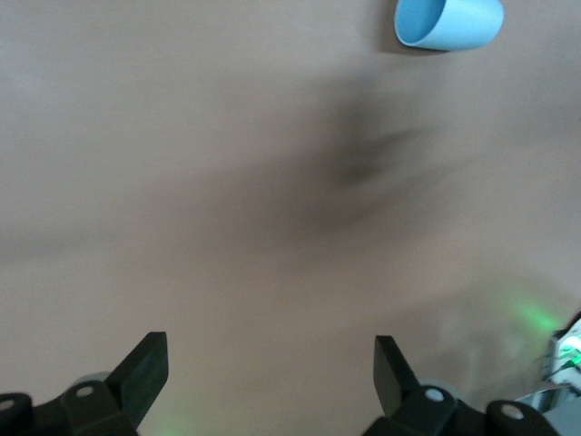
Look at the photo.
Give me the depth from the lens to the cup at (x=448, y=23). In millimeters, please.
About 383mm.
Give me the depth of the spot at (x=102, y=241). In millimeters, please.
About 411mm.
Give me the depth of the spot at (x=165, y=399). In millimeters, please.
About 531mm.
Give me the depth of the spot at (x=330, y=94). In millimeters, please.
About 430mm.
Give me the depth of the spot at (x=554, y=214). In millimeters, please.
About 651mm.
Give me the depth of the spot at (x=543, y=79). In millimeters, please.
About 524mm.
